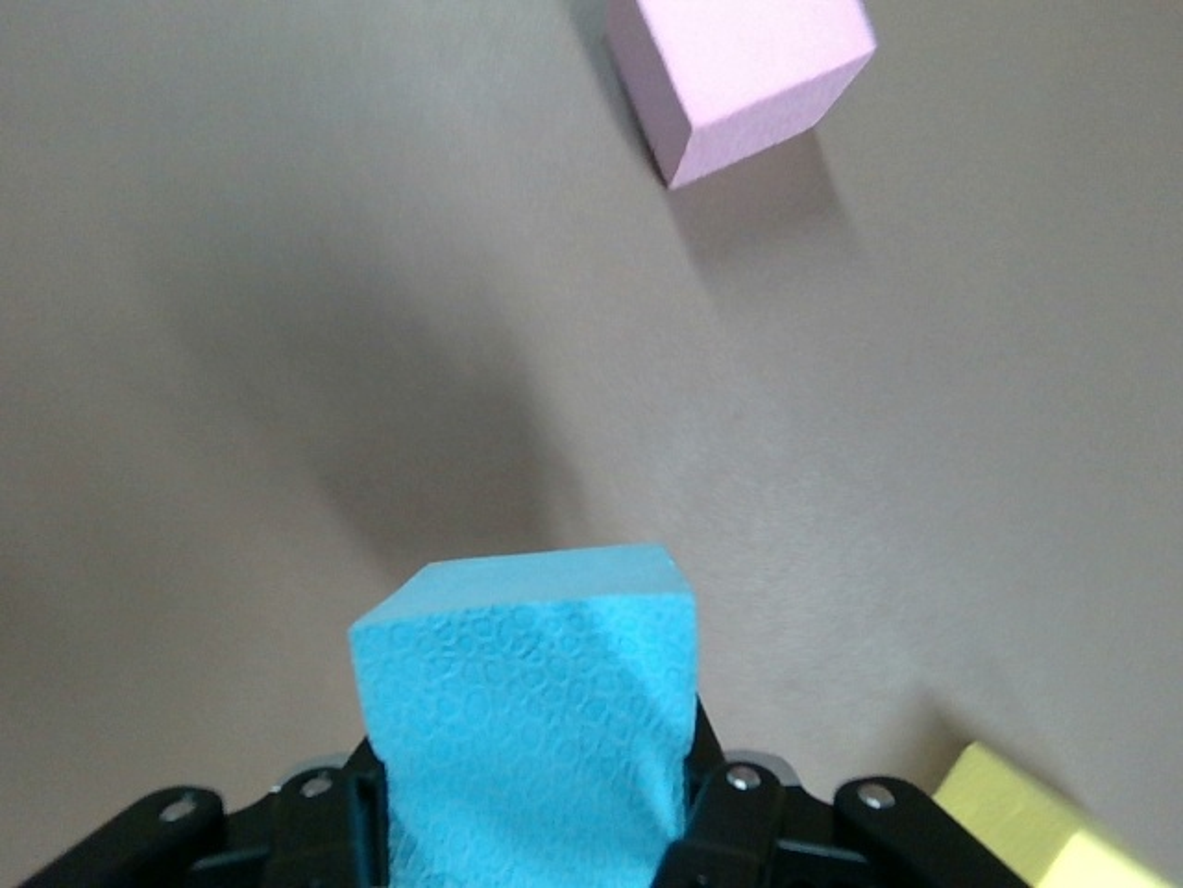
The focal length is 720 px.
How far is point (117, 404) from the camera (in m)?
0.261
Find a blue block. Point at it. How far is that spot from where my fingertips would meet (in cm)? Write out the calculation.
Where the fingertips would meet: at (548, 707), depth ≈ 16.4 cm
Blue block: at (527, 683), depth ≈ 11.5 cm
Ahead = object depth − fingertip depth = 11.5 − 16.4 = -4.9 cm
Right of the fingertips ≈ 0.0 cm
Down from the fingertips ≈ -2.2 cm
Straight-line distance = √(ahead² + right² + down²) = √((-4.9)² + 0.0² + (-2.2)²) = 5.4 cm
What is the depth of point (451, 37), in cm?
25.7
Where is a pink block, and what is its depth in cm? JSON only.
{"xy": [729, 78], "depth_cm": 20.5}
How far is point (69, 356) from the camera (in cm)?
25.9
